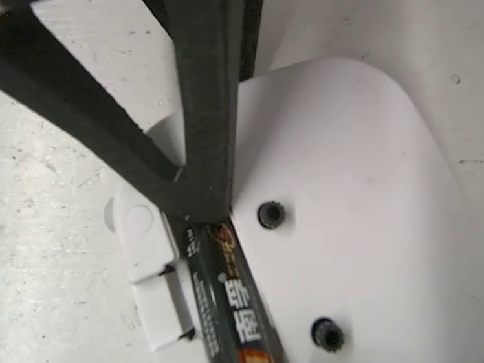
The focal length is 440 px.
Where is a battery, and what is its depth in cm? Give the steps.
Location: (229, 311)
Edges: (204, 342), (264, 329)
Span in the image = sqrt((264 - 204)^2 + (342 - 329)^2) = 61 px
Physical span: about 1.4 cm
Depth = focal length * physical span / span in the image = 440 * 1.4 / 61 = 10.1 cm
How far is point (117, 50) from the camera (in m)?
0.166
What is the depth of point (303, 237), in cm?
11.5
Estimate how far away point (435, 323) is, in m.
0.113
